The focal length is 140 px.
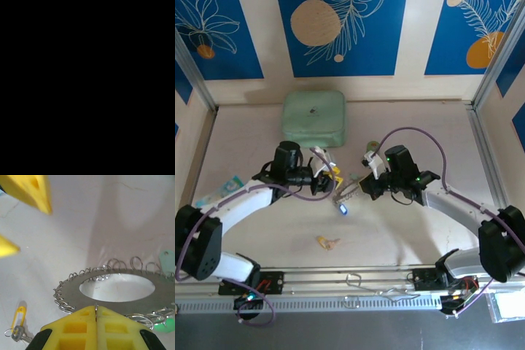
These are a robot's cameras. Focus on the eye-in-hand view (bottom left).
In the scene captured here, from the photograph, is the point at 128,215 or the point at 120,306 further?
the point at 128,215

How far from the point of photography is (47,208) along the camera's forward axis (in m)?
0.094

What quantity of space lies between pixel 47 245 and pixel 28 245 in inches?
2.12

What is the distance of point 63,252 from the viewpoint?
0.289m

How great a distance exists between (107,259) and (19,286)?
191mm

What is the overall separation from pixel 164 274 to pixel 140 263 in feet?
0.128

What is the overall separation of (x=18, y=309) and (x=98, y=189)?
30.0cm

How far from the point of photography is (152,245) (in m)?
0.227

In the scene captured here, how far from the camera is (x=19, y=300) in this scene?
0.942 feet

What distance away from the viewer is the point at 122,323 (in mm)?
70

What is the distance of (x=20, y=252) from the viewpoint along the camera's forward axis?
33.6cm

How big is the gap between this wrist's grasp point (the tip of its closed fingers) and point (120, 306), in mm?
33

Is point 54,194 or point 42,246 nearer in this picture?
point 42,246

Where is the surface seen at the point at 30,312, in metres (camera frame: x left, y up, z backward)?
(0.106, -0.093, -0.268)

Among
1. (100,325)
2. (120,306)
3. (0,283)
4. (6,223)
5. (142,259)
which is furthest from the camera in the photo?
(6,223)

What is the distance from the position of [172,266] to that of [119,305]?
0.134m

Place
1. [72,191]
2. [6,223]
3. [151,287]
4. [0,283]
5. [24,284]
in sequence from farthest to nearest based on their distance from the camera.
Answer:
[6,223] > [72,191] > [0,283] > [24,284] > [151,287]

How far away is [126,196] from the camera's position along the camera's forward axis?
0.925 feet

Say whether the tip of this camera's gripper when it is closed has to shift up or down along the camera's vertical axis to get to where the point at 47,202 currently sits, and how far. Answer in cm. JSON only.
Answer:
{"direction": "up", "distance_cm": 7.1}

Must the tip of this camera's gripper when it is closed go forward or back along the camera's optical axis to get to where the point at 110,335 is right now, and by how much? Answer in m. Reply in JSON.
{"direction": "back", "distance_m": 0.035}

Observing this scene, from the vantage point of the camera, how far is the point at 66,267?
27.5 centimetres

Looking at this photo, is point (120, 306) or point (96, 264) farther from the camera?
point (96, 264)

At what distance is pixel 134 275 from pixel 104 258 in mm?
62

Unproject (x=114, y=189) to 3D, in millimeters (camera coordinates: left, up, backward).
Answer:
(-57, 155, -301)

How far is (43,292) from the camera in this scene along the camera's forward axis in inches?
10.72

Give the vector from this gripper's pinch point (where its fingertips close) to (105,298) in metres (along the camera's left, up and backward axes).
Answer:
(-0.022, -0.024, -0.131)

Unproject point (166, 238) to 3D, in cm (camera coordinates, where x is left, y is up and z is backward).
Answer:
(-12.7, 3.9, -22.3)
